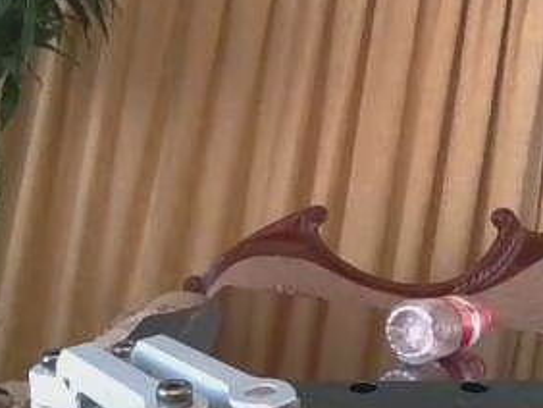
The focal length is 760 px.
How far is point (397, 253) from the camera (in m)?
2.777
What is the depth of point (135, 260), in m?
2.763
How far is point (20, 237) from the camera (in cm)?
266.7
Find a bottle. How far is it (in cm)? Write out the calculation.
Location: (426, 331)
Edge pixels: (436, 300), (442, 357)
Apparent size = sqrt((442 - 436)^2 + (357 - 300)^2) = 57 px
Physical size ≈ 5.7 cm
Distance = focal length * physical size / apparent size = 760 * 5.7 / 57 = 76.0 cm
